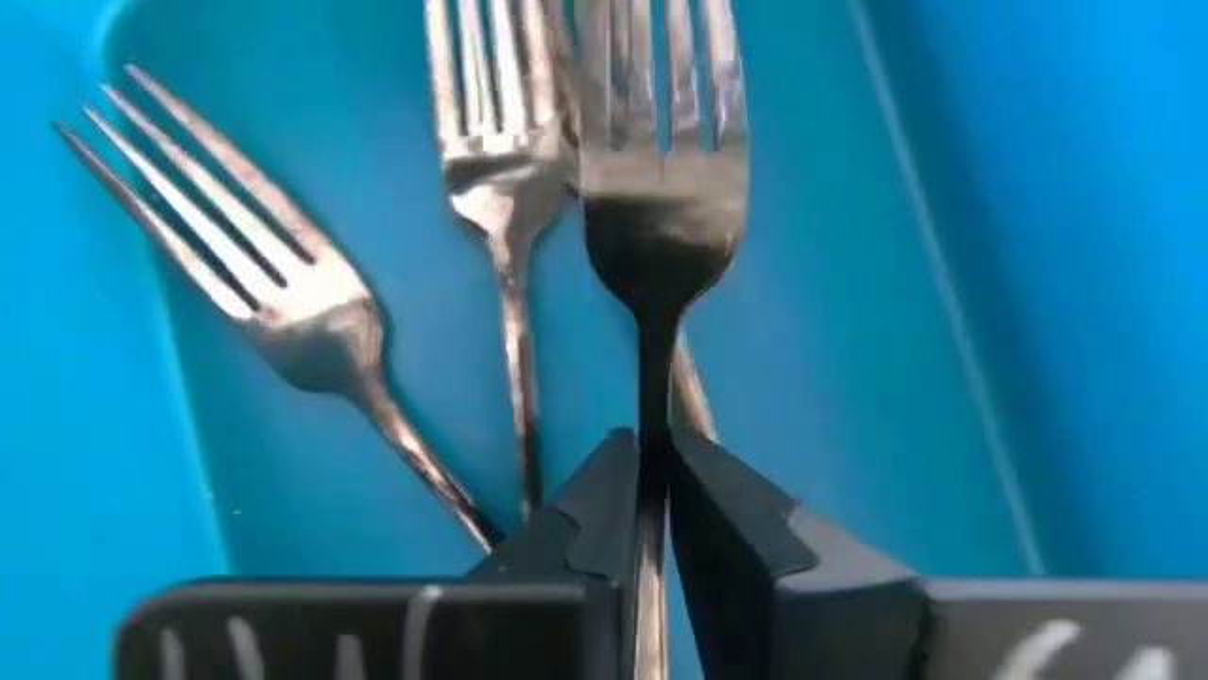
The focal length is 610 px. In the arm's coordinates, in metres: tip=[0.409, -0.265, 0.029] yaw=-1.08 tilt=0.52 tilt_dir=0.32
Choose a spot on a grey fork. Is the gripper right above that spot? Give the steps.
Grey fork: pixel (304, 312)
Spot straight below the gripper: (641, 446)
Offset right in the image ≈ -0.071 m
Offset up in the image ≈ 0.027 m
Image right, in the arm's axes = (cos(yaw), sin(yaw)) = (cos(-1.08), sin(-1.08)) = (0.471, -0.882)
Image up, in the arm's axes = (-sin(yaw), cos(yaw)) = (0.882, 0.471)
Move = offset right · image right + offset up · image up = -0.071 · (0.471, -0.882) + 0.027 · (0.882, 0.471) = (-0.010, 0.075) m
Goal = tip + move = (0.409, -0.265) + (-0.010, 0.075) = (0.399, -0.190) m
Length of the move = √((-0.010)² + 0.075²) = 0.076 m
Lined up (within 0.02 m)? 0.076 ≥ 0.02, so no
